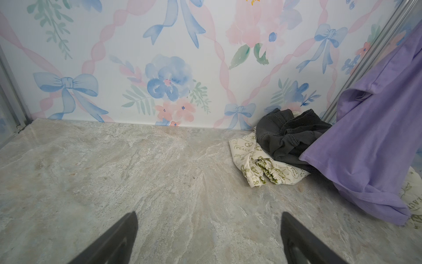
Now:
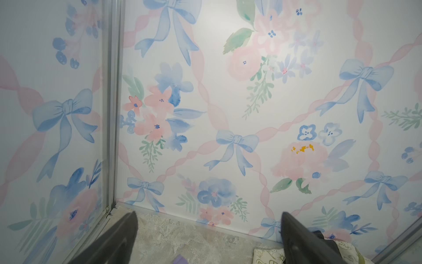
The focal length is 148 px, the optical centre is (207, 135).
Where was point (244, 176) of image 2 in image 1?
[198, 48]
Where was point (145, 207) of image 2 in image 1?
[83, 119]
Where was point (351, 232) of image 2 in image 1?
[302, 104]
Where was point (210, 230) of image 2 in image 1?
[172, 127]
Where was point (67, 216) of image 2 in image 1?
out of view
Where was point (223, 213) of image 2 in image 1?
[183, 107]
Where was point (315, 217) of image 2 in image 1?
[273, 93]
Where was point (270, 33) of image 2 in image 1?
out of view
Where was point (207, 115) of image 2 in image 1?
out of view
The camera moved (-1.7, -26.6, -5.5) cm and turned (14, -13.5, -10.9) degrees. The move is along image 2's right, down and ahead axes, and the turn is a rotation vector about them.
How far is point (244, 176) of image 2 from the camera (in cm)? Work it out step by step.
In image 1: (198, 48)
Lens distortion: small, but non-square pixels can throw off triangulation
Depth ≈ 54.9 cm
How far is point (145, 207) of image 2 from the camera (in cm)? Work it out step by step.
In image 1: (83, 119)
Lens distortion: small, but non-square pixels can throw off triangulation
Depth ≈ 61.2 cm
